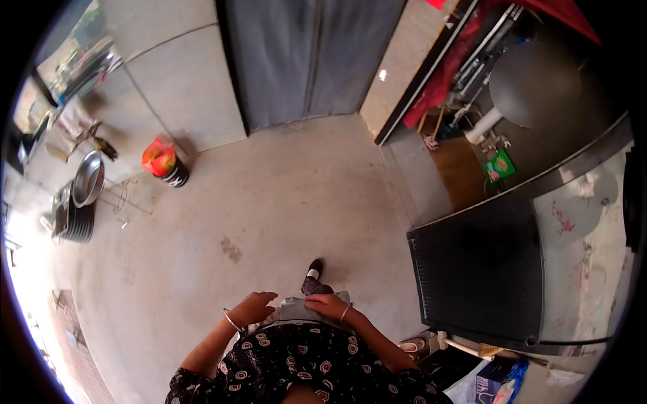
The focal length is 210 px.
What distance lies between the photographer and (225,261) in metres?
1.222

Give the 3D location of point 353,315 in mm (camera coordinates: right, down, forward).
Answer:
(67, 255, 409)

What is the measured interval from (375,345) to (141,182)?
6.416 feet

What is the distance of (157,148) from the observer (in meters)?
1.010

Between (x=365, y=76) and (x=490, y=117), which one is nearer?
(x=365, y=76)

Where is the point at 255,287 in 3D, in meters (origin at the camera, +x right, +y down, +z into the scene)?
(-0.432, 0.554, 1.205)

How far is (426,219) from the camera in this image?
4.922 feet

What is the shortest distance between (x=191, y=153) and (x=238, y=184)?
47.4 centimetres

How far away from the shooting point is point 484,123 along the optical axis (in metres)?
1.705

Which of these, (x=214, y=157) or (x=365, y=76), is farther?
(x=214, y=157)

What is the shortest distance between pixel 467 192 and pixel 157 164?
8.510ft

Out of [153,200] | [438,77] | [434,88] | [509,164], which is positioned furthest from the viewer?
[509,164]

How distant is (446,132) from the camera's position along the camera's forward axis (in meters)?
1.701

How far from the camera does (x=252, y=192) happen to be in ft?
4.525

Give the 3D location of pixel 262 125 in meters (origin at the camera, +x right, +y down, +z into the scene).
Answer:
(-0.468, -0.588, 1.504)

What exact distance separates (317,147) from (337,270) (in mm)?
916

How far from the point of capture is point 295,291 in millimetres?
1226

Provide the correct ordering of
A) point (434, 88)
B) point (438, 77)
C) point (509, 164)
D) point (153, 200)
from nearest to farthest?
1. point (438, 77)
2. point (434, 88)
3. point (153, 200)
4. point (509, 164)

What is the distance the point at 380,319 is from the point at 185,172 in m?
1.741

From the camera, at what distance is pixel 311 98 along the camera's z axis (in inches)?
53.66

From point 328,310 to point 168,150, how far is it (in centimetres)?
128.4

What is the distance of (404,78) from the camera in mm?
1042

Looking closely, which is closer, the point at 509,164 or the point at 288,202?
the point at 288,202
